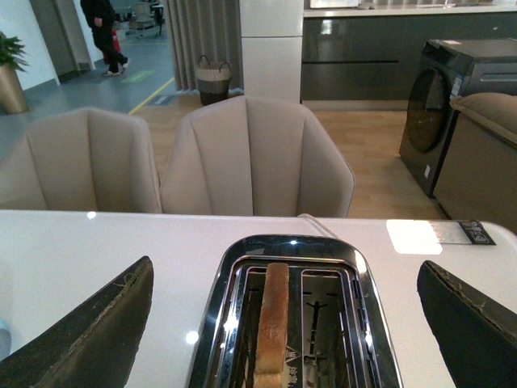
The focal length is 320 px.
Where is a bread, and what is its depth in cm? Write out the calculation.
Position in the image: (271, 339)
Edge pixels: (258, 324), (287, 327)
Span in pixels = sqrt((287 - 258)**2 + (327 - 324)**2) = 29 px
Physical span ~ 1.9 cm
Distance from the camera = focal length * physical span / span in pixels = 320 * 1.9 / 29 = 21.0 cm
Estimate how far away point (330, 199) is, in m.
0.847
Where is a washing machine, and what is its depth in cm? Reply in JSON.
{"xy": [471, 72], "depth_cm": 158.5}
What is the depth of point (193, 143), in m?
0.815
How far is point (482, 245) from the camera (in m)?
0.615
